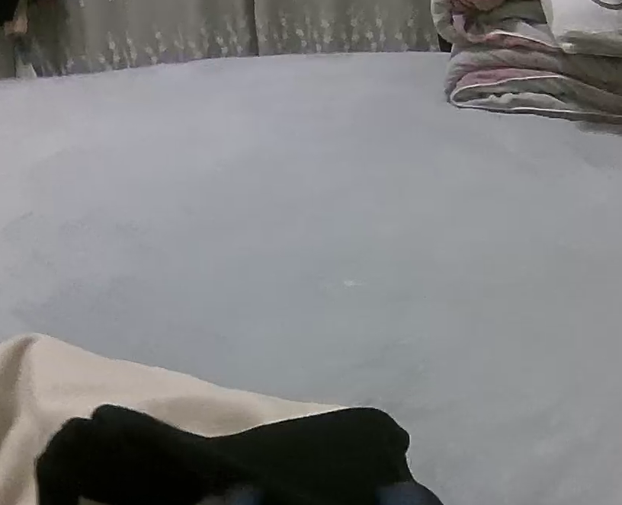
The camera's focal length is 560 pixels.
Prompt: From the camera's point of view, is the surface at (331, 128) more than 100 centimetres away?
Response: No

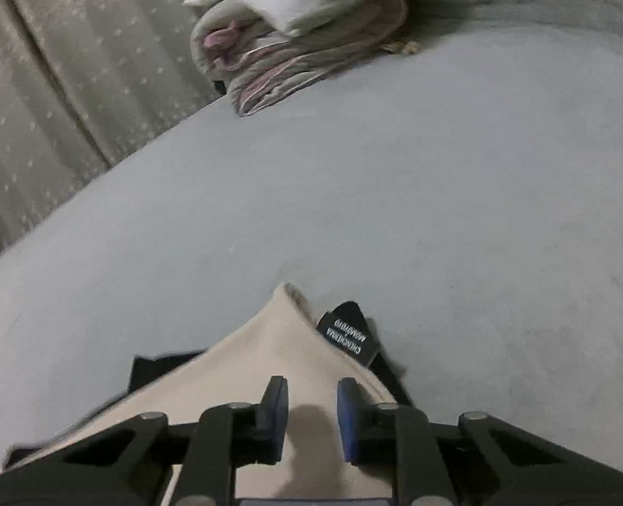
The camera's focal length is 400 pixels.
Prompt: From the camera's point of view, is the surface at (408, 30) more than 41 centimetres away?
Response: Yes

